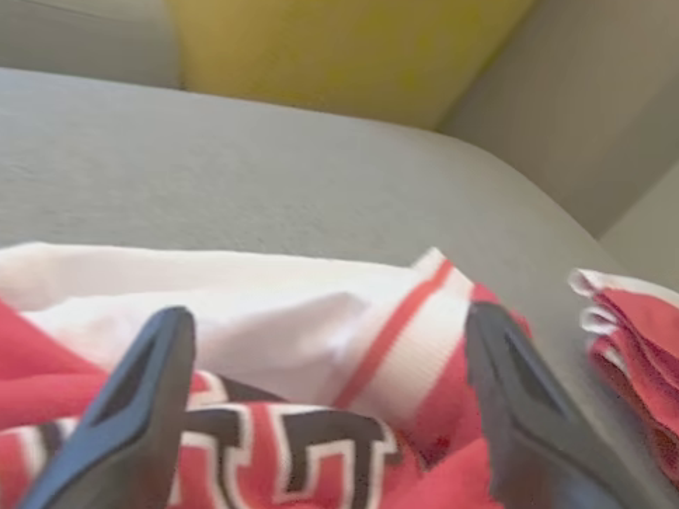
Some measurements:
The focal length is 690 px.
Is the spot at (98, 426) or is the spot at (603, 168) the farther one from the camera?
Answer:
The spot at (603, 168).
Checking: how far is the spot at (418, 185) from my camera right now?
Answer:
46.8 cm.
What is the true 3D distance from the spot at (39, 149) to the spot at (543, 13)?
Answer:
60.9 cm.
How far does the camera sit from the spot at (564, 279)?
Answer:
48.7 cm.
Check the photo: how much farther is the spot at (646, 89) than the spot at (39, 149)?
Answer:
40.5 cm.
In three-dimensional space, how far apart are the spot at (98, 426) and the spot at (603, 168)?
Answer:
74.7 cm.
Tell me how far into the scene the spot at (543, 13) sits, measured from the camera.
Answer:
73.8 cm.
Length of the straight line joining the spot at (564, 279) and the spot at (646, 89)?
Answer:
30.7 cm.
